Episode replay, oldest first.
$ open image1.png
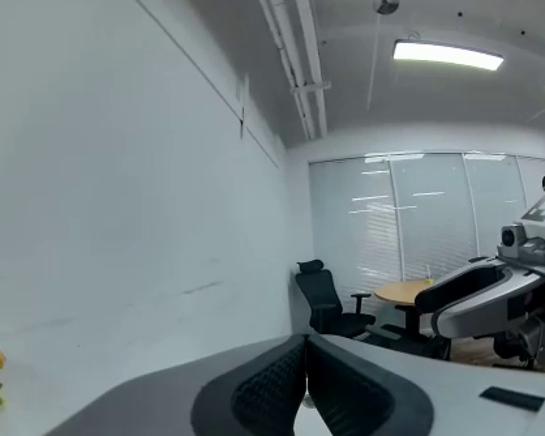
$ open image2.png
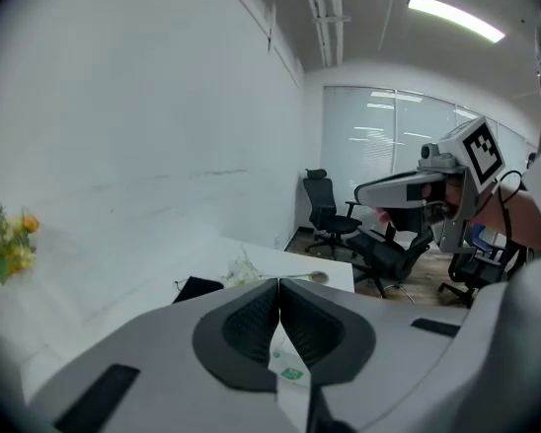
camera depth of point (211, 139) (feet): 1.8
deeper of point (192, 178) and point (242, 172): point (242, 172)
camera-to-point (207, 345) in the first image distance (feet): 2.4
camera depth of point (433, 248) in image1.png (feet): 5.8
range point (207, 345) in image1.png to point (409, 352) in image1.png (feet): 3.6
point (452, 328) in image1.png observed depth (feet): 0.3
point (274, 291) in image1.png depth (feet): 5.1
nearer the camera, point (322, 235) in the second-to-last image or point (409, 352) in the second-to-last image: point (409, 352) in the second-to-last image
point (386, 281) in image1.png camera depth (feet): 6.2
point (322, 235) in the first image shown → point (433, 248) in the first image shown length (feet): 4.4
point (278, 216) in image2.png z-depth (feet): 4.8
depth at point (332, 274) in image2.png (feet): 1.5
